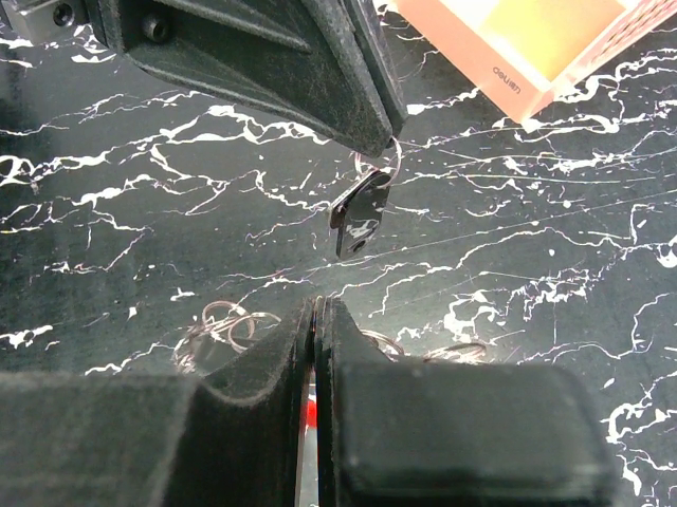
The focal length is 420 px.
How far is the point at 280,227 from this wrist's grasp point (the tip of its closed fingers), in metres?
0.174

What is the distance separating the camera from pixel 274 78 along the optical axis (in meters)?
0.118

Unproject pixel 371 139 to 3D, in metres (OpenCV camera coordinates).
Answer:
(0.009, -0.034, 0.120)

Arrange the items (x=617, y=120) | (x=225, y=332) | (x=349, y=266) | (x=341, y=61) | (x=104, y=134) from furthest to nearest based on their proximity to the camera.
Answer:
(x=617, y=120), (x=104, y=134), (x=349, y=266), (x=225, y=332), (x=341, y=61)

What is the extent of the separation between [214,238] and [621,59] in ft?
1.394

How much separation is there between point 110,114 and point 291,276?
20.4cm

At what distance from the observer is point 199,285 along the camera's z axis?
29.5 centimetres

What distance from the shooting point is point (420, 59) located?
15.14 inches

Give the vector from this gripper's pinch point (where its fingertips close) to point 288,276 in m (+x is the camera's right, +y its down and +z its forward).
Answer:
(-0.029, -0.003, 0.153)

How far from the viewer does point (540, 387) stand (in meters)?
0.034

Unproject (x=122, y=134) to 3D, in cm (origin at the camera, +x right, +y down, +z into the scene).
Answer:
(-17.5, -9.9, 33.2)

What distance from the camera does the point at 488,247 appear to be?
1.059 ft

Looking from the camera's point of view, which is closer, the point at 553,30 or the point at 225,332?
the point at 225,332

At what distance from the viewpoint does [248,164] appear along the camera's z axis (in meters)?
0.332

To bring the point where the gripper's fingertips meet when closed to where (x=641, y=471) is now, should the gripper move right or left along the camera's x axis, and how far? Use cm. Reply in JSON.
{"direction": "right", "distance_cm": 3.0}

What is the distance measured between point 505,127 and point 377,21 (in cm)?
29.3

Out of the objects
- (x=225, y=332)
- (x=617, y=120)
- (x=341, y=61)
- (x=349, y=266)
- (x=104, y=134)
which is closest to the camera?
(x=341, y=61)

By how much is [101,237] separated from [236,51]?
23.8 centimetres

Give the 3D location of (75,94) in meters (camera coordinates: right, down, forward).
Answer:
(-0.219, -0.136, 0.342)

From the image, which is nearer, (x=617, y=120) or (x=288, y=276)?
(x=288, y=276)

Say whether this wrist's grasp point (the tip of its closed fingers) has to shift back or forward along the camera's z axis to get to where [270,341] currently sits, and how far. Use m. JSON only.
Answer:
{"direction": "back", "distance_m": 0.051}

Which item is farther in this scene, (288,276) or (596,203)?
(596,203)

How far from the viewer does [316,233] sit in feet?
1.036

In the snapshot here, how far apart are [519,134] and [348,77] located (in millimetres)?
306

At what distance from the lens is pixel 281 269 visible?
0.303m

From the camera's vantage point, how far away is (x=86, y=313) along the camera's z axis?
282 mm

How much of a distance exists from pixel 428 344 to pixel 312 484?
118mm
